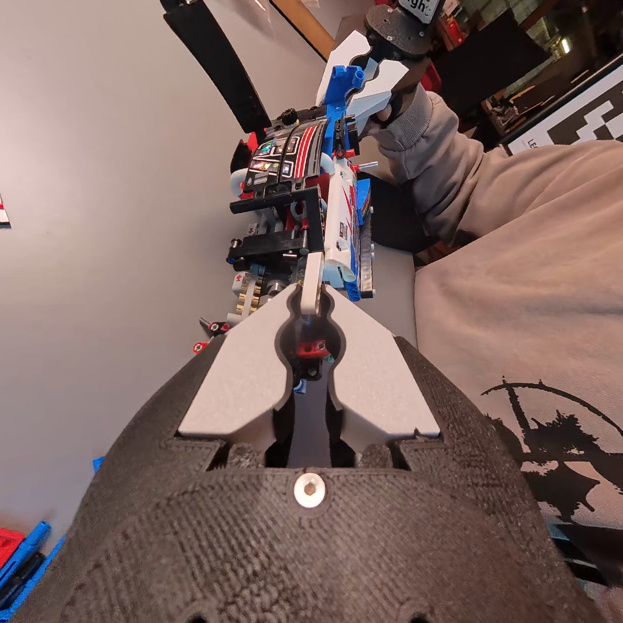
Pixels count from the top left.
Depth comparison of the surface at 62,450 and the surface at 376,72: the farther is the surface at 376,72.
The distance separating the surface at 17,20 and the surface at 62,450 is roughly 30 cm.
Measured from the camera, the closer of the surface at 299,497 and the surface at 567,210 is the surface at 299,497.
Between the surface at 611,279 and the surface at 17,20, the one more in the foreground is the surface at 17,20.
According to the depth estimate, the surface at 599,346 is 24 cm from the camera.
